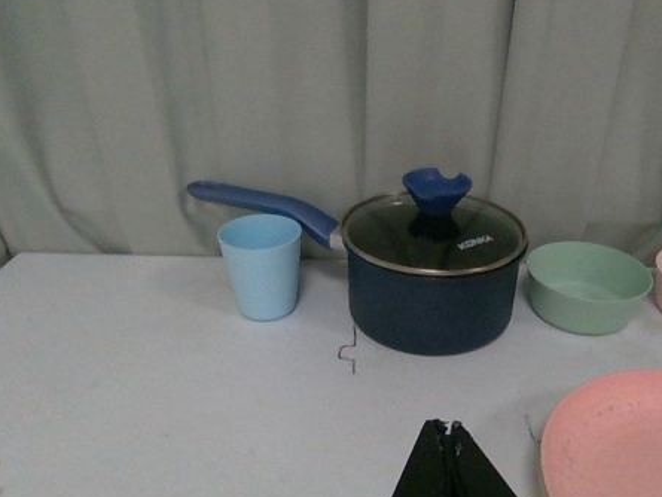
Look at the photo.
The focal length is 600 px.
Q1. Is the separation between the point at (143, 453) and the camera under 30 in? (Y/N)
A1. Y.

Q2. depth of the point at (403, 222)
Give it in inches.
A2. I'd estimate 21.6 in.

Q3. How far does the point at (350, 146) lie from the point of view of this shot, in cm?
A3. It's about 59.6 cm away.

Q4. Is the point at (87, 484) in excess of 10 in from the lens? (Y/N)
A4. Y.

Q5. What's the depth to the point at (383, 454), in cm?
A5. About 42.2 cm.

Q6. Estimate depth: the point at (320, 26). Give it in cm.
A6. The depth is 54.0 cm.

